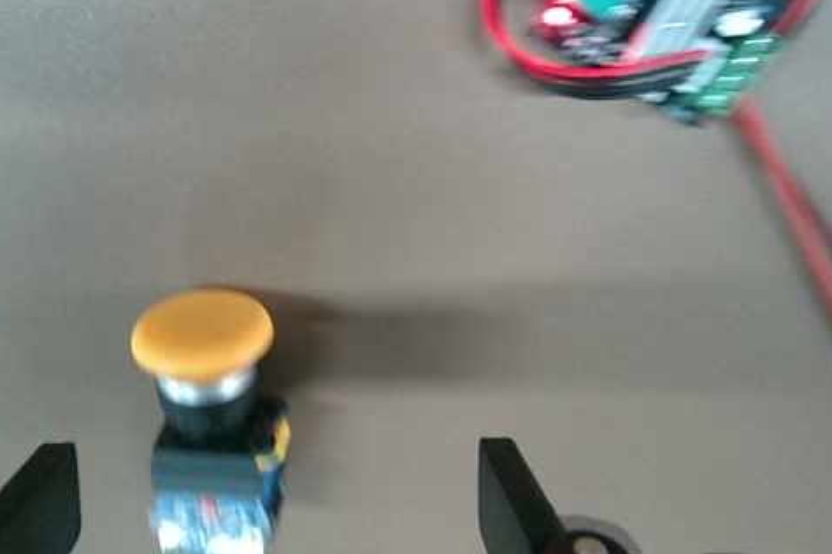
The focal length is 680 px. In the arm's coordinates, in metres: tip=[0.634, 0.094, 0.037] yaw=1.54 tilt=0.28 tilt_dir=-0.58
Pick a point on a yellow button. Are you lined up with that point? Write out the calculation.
Yellow button: at (204, 426)
Going straight down, the gripper lands at: (314, 350)
Offset right in the image: about -0.028 m
Offset up in the image: about -0.011 m
Image right, in the arm's axes = (cos(yaw), sin(yaw)) = (cos(1.54), sin(1.54)) = (0.031, 1.000)
Image up, in the arm's axes = (-sin(yaw), cos(yaw)) = (-1.000, 0.031)
Move = offset right * image right + offset up * image up = -0.028 * (0.031, 1.000) + (-0.011) * (-1.000, 0.031) = (0.010, -0.028) m
Goal = tip + move = (0.634, 0.094) + (0.010, -0.028) = (0.644, 0.066) m
Length of the move = sqrt(0.010^2 + (-0.028)^2) = 0.030 m
Lined up (within 0.02 m)? 0.030 >= 0.02, so no
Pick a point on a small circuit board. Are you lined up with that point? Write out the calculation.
Small circuit board: at (646, 34)
Going straight down, the gripper lands at: (314, 350)
Offset right in the image: about 0.083 m
Offset up in the image: about 0.097 m
Image right, in the arm's axes = (cos(yaw), sin(yaw)) = (cos(1.54), sin(1.54)) = (0.031, 1.000)
Image up, in the arm's axes = (-sin(yaw), cos(yaw)) = (-1.000, 0.031)
Move = offset right * image right + offset up * image up = 0.083 * (0.031, 1.000) + 0.097 * (-1.000, 0.031) = (-0.094, 0.086) m
Goal = tip + move = (0.634, 0.094) + (-0.094, 0.086) = (0.540, 0.180) m
Length of the move = sqrt((-0.094)^2 + 0.086^2) = 0.127 m
Lined up (within 0.02 m)? 0.127 >= 0.02, so no
